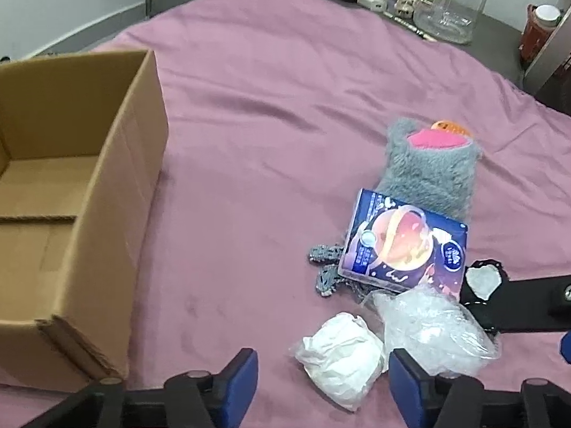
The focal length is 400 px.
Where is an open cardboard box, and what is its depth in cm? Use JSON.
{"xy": [29, 204], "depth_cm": 23.5}
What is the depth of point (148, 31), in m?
0.393
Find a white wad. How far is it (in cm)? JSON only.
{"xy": [342, 365], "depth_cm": 19.3}
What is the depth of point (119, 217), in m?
0.176
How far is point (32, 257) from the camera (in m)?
0.217
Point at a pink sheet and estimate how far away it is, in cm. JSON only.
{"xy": [275, 82], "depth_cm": 36.8}
